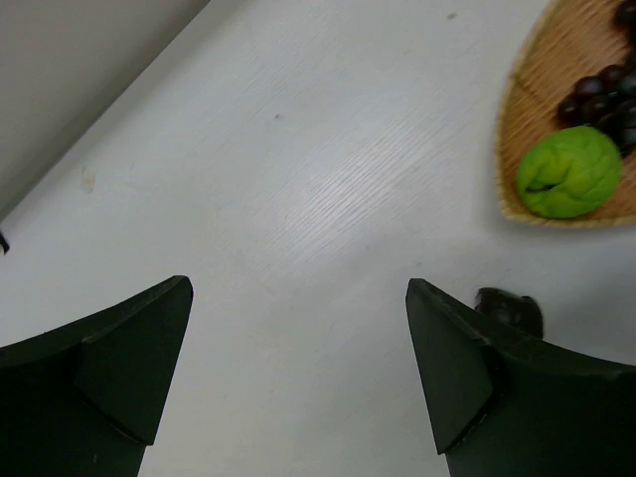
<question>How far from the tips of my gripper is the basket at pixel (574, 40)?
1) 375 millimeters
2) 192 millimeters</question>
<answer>1)</answer>
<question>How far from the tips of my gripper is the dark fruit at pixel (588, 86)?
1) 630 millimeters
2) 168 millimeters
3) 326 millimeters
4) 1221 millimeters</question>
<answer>3)</answer>
